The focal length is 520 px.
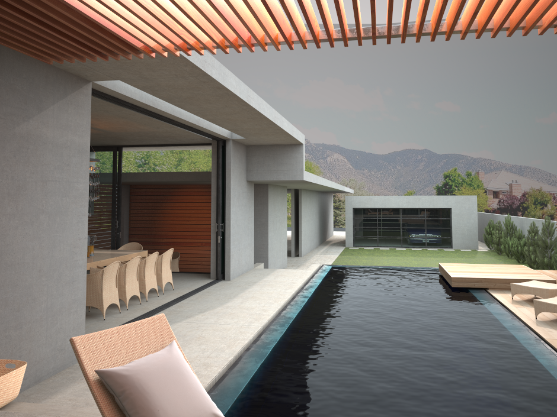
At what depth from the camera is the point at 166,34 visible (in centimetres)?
386

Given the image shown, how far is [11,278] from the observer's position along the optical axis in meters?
4.94

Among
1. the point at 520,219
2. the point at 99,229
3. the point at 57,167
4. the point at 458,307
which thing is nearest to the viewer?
the point at 57,167

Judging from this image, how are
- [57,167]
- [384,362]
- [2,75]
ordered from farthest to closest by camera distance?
[384,362]
[57,167]
[2,75]

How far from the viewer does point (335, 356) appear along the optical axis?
639 centimetres

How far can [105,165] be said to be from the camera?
44.6 feet

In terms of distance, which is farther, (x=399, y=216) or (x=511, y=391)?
(x=399, y=216)

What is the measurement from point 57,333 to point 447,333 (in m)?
5.05

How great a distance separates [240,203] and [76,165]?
7194 millimetres

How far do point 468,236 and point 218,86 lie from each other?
23803mm

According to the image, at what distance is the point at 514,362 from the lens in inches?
243

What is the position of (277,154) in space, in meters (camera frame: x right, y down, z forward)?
(-0.04, -1.39, 13.37)

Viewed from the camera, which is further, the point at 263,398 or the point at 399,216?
the point at 399,216

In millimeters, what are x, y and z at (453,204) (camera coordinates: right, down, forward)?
(9165, -239, 27661)

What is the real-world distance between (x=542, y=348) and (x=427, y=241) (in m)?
21.8

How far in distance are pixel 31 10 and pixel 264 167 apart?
33.5 ft

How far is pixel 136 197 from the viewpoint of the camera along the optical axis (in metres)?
17.4

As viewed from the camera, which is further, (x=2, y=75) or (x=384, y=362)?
(x=384, y=362)

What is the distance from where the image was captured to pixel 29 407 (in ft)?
14.5

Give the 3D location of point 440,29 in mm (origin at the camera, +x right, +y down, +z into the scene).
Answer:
(1234, -1359, 3894)

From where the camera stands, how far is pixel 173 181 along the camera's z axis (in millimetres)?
13999

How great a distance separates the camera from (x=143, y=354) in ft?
10.0

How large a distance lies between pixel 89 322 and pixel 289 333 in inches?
118
